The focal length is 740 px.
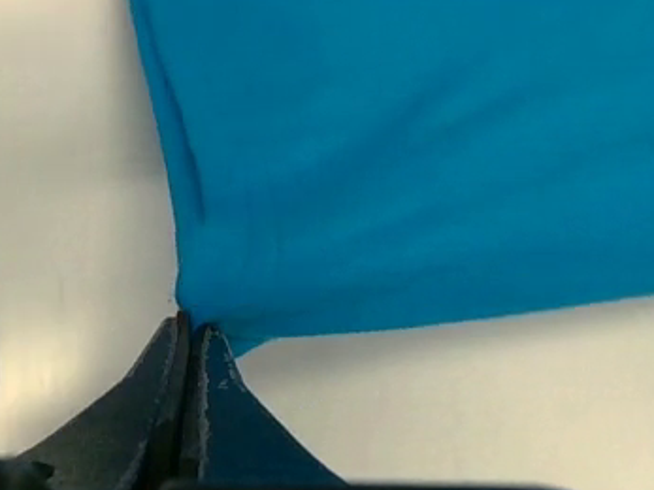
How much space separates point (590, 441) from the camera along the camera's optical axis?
1.508 feet

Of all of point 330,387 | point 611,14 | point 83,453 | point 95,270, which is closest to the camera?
point 83,453

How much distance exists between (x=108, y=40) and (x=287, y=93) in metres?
0.111

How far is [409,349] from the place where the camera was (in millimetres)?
431

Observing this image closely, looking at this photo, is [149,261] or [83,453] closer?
[83,453]

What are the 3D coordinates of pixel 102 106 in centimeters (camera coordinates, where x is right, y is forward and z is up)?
(-12.4, 39.6, 7.7)

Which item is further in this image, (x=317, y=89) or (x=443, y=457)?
(x=443, y=457)

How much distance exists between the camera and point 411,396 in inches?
16.72

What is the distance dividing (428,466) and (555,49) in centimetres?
24.1

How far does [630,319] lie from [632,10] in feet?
0.611

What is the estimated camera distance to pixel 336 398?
40.8 cm

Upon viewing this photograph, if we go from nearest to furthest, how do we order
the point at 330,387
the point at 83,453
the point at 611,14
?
the point at 83,453 < the point at 330,387 < the point at 611,14

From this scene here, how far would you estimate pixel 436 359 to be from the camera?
435 millimetres

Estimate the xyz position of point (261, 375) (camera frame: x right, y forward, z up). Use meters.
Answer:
(-0.036, 0.395, -0.070)

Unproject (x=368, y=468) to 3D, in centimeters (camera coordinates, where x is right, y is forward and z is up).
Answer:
(2.2, 40.6, -12.1)

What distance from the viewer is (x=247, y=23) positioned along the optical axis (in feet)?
1.281

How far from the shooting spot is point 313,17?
0.398 metres

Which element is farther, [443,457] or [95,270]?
[443,457]

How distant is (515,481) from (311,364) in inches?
5.38

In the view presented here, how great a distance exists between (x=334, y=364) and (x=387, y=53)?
6.71 inches

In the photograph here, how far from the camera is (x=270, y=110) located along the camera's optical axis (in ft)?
1.239

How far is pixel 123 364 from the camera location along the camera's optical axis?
1.217 ft

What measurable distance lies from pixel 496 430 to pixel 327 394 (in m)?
0.105
